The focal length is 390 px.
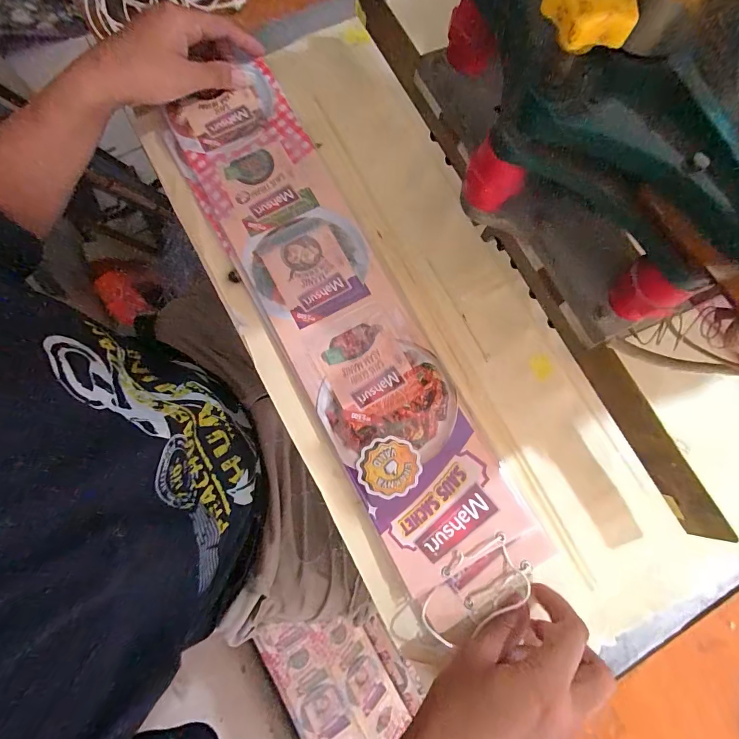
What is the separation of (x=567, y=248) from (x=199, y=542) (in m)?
0.36

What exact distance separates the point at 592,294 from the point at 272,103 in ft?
1.26

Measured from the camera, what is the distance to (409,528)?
33.1 centimetres

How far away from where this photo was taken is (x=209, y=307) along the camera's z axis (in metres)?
0.59

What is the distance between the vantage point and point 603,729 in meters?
0.33

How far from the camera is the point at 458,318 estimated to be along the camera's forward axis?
39.3cm

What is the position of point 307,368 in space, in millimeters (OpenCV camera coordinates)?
(-57, -1, 361)

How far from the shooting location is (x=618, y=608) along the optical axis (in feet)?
1.09

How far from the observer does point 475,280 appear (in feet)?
1.32

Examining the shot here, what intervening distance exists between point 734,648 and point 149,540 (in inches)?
19.57

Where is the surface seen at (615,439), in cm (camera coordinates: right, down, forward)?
(23.1, 6.5, 36.2)

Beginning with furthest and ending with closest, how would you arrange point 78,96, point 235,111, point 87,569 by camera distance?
point 235,111, point 78,96, point 87,569

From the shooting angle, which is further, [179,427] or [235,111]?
[235,111]

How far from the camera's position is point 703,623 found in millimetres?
339

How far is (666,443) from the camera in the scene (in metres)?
0.30

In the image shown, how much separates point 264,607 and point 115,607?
27.9cm

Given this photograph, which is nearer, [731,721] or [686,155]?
[686,155]

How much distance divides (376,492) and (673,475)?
240mm

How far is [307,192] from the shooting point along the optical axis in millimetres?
402

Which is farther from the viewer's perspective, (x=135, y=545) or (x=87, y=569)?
(x=135, y=545)

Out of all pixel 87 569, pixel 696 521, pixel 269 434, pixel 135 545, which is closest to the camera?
pixel 87 569

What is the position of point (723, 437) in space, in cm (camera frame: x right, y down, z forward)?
(32.6, 6.2, 35.6)

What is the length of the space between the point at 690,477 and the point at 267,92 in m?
0.54
